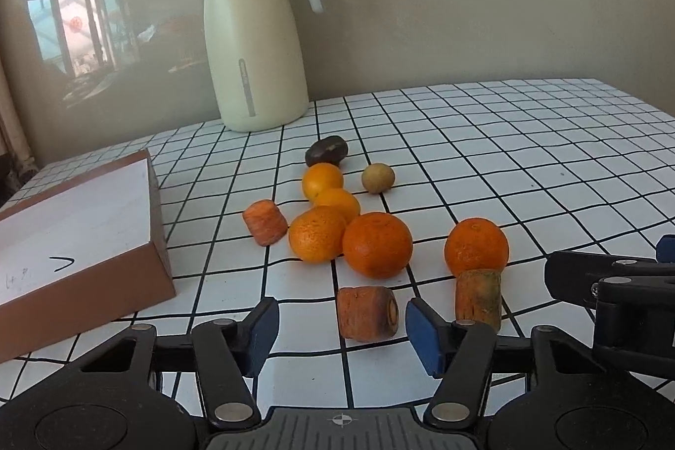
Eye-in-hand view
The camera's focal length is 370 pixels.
The span of the small brownish fruit at 377,178 from edge to edge is three centimetres.
Out of the small brownish fruit at 377,178 and the cream thermos jug at 256,42, closest to the camera is the small brownish fruit.
From where the picture was taken, the open brown box at 157,250 is about twenty-one centimetres away.
The camera is separated from the dark fruit at 326,150 by thirty-three centimetres.
